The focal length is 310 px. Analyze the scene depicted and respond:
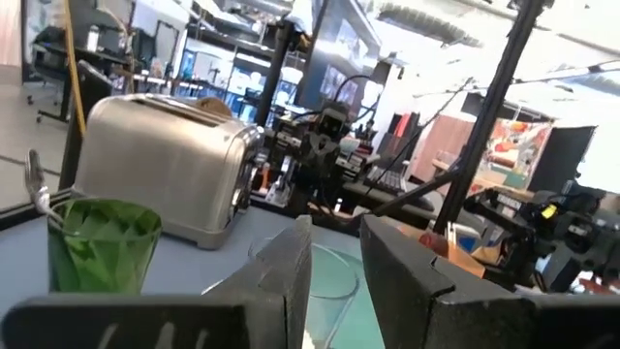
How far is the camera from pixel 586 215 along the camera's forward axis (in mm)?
697

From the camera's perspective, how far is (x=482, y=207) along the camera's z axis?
0.947m

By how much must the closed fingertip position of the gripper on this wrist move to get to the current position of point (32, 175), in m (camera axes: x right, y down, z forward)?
(-0.227, -0.020, 0.131)

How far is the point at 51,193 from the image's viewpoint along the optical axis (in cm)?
50.3

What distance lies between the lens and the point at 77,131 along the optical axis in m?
1.392

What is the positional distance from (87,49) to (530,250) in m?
4.581

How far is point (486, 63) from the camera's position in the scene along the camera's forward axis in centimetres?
457.8

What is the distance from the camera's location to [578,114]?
4.108 metres

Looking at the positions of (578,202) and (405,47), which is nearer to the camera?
(578,202)

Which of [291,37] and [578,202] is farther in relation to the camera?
[291,37]

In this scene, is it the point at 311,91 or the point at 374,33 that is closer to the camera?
the point at 311,91

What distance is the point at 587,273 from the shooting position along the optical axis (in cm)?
69.4

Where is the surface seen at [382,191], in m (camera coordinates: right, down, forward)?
(0.256, 0.051, 1.160)

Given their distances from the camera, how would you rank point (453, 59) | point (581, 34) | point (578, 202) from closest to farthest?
point (578, 202)
point (581, 34)
point (453, 59)

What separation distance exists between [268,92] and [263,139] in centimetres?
53.6

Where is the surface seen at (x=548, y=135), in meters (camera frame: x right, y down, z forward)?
(2.441, -0.439, 3.219)

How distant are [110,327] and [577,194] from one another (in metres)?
0.968

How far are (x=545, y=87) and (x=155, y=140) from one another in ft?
17.508

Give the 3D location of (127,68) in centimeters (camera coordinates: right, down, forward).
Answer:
(-230.3, -135.7, 387.2)

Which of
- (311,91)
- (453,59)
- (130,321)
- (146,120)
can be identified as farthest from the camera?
(453,59)

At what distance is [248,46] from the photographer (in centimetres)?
474.9

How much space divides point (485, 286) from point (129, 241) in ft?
0.949

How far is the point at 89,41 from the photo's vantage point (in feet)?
11.904

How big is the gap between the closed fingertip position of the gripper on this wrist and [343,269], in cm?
16.4

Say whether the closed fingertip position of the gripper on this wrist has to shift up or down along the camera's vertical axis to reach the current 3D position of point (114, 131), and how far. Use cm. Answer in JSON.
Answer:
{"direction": "up", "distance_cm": 8.8}

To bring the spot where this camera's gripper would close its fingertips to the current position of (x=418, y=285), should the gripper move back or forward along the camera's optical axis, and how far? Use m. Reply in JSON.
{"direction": "back", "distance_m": 0.043}

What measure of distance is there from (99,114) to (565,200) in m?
0.996
